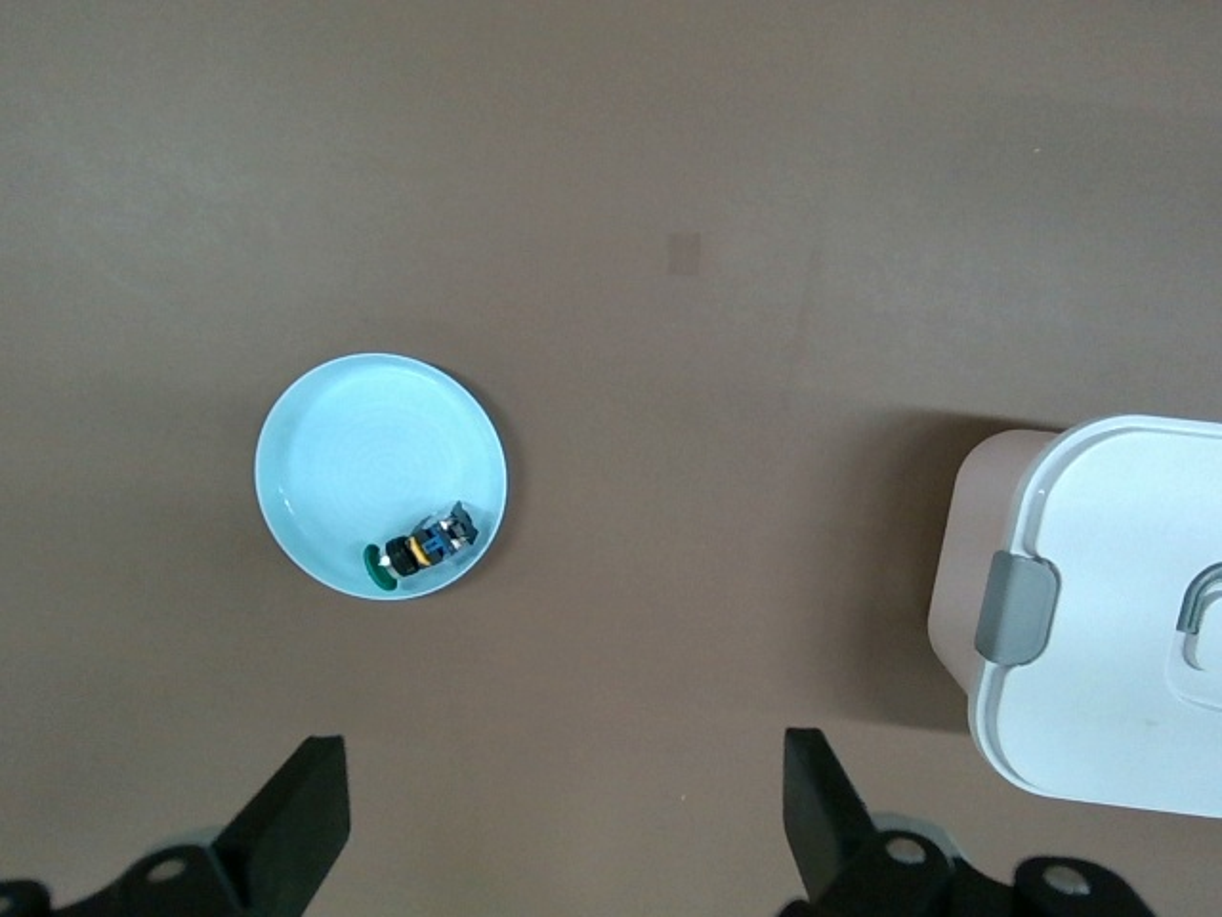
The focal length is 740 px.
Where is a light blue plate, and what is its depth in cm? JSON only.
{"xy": [375, 440], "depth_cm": 55.4}
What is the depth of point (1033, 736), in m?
0.433
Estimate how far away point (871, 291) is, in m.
0.540
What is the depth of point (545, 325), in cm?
54.3
